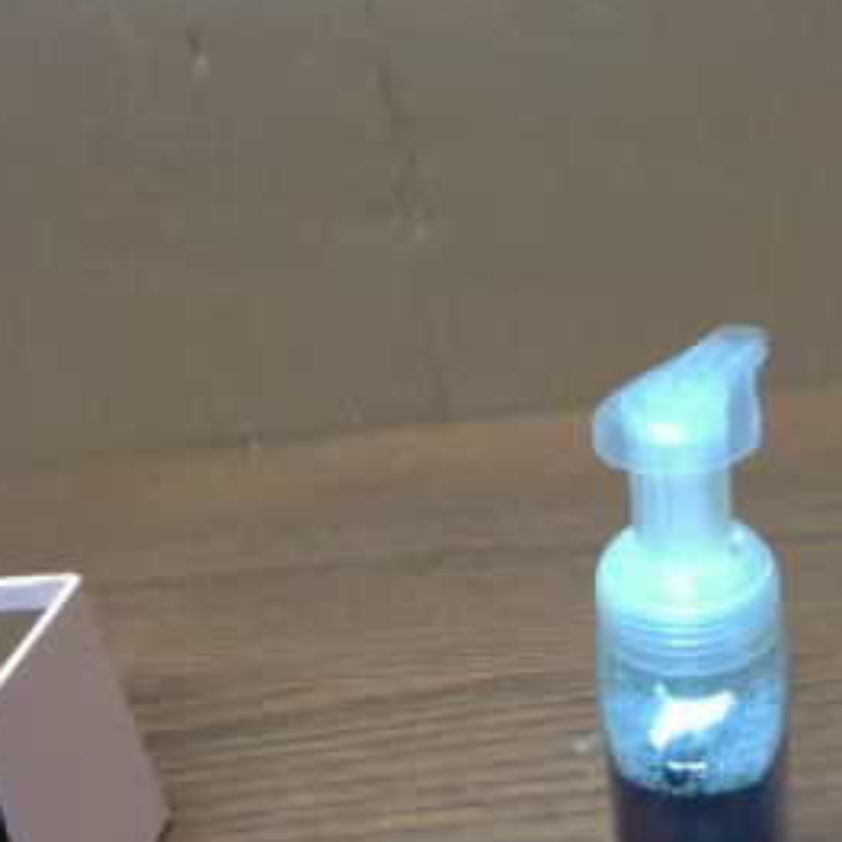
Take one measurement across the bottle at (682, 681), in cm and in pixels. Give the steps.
Real size ~ 4.2 cm
Edges: (599, 685), (788, 678)
Size in the image = sqrt((788 - 599)**2 + (685 - 678)**2) = 189 px
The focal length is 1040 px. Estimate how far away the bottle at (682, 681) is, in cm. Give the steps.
Depth = focal length * real size / size in the image = 1040 * 4.2 / 189 = 23.1 cm
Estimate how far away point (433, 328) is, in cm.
61.2
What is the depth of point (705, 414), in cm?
21.8
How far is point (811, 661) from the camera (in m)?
0.389
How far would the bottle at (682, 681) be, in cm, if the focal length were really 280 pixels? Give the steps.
Depth = focal length * real size / size in the image = 280 * 4.2 / 189 = 6.2 cm
